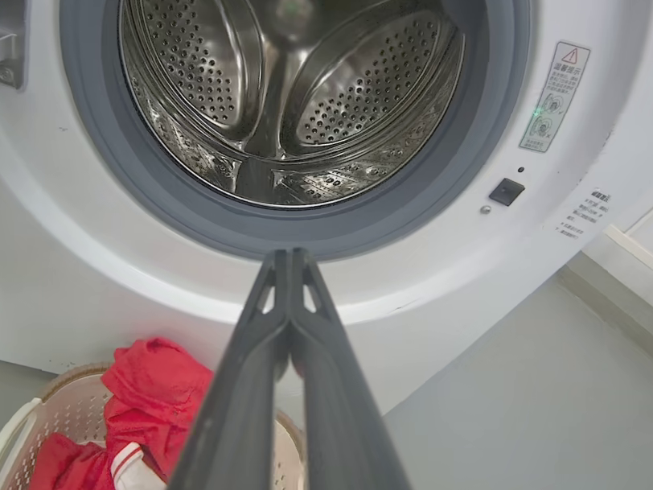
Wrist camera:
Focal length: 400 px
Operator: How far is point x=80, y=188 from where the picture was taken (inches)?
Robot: 13.4 in.
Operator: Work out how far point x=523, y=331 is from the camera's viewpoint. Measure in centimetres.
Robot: 115.2 cm.
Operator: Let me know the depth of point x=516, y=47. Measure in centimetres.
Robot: 28.4 cm.
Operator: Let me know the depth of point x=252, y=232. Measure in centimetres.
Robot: 39.4 cm.
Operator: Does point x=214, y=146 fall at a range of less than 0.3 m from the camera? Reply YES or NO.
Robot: NO.
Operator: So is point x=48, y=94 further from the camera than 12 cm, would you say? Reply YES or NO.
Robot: YES.
